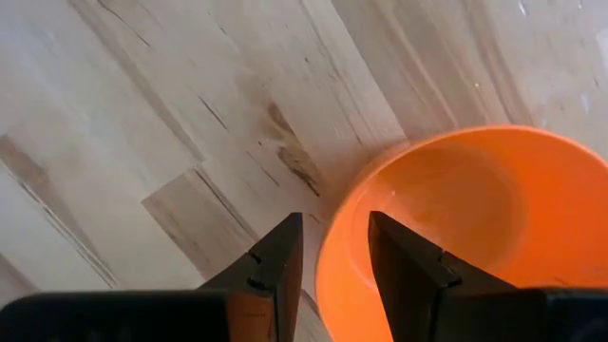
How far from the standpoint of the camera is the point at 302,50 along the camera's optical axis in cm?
13.6

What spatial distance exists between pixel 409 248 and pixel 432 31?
4.03 inches

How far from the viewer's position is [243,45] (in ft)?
0.446

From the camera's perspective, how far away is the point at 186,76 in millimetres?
141

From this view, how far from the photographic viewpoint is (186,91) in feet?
0.469

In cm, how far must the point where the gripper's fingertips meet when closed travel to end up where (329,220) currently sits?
5.2

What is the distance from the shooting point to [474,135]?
0.455 feet

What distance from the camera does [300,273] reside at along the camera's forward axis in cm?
9.1

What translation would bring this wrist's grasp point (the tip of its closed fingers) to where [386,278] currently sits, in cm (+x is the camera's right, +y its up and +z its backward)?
(1.1, -1.1, 2.5)

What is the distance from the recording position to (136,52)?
0.454 feet

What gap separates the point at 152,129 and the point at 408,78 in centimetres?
12.4

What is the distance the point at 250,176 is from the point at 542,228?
0.482 ft

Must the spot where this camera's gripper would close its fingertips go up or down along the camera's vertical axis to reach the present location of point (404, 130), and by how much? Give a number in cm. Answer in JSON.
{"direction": "up", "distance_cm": 3.8}

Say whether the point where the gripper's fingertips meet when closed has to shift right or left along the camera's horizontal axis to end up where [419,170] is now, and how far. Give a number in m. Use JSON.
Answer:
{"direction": "right", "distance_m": 0.043}

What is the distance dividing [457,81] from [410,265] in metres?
0.102

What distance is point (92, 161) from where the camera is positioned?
15.5cm

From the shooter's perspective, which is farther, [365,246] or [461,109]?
[365,246]

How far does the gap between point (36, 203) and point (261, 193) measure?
0.400 ft

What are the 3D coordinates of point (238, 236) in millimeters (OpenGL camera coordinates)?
(-38, -34, -165)

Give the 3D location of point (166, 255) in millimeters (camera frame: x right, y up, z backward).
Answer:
(-80, -46, -170)

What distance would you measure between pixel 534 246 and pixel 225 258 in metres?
0.161

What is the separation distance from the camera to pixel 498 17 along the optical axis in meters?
0.130

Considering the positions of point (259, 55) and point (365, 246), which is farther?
point (365, 246)

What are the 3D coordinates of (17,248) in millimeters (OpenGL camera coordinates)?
(-164, -43, -171)
